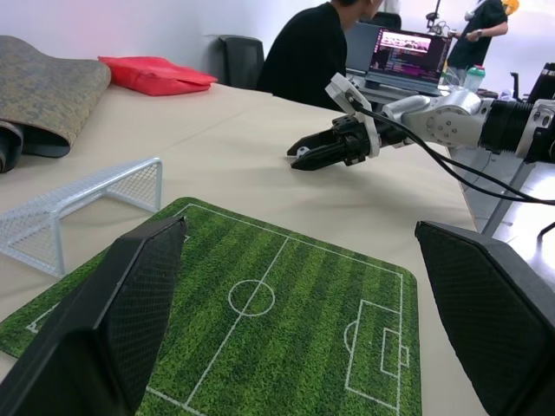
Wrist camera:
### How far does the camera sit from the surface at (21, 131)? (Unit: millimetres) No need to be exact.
331 mm

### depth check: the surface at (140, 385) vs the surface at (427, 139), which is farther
the surface at (427, 139)

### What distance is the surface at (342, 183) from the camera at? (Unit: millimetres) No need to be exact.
438 mm

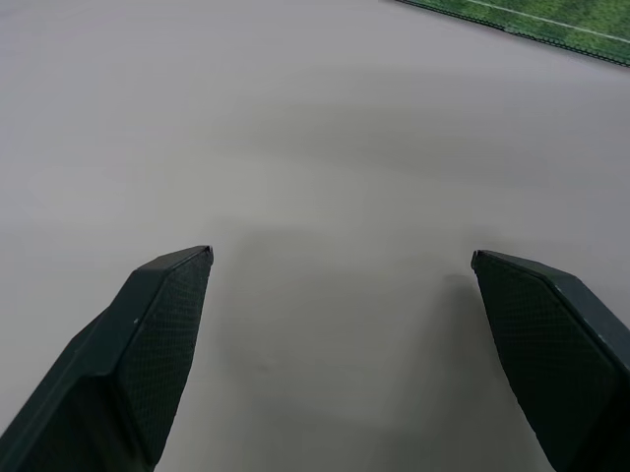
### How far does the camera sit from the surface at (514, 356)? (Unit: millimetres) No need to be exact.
78 mm

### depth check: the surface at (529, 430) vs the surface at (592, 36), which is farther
the surface at (592, 36)

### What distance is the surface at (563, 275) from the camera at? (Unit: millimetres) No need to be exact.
74 mm

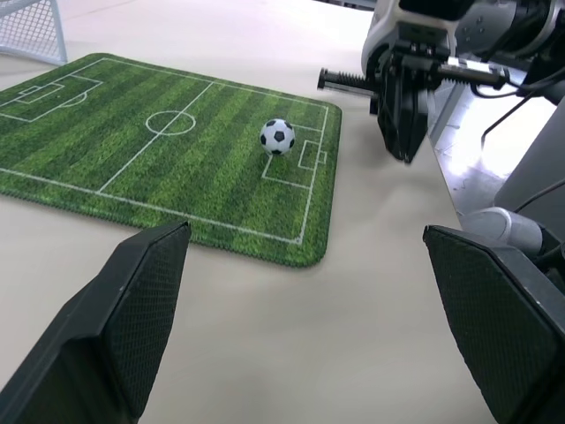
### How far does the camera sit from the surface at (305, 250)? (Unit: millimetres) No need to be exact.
162 mm

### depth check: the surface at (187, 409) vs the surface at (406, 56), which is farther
the surface at (406, 56)

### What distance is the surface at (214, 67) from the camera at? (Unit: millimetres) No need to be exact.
338 mm

